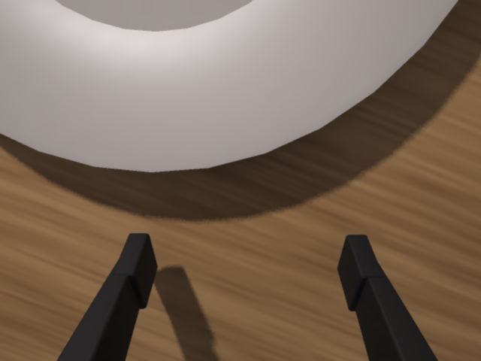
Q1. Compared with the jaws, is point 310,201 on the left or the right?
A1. Right!

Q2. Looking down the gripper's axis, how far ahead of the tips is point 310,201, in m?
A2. Point 310,201: 0.014 m.

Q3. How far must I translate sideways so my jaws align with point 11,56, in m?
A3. That's 0.084 m to the left.

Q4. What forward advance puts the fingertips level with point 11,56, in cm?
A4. Point 11,56 is 3.1 cm ahead.

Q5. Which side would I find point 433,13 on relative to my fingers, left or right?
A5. Right, I think.

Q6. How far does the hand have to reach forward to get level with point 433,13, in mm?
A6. Around 29 mm to go.

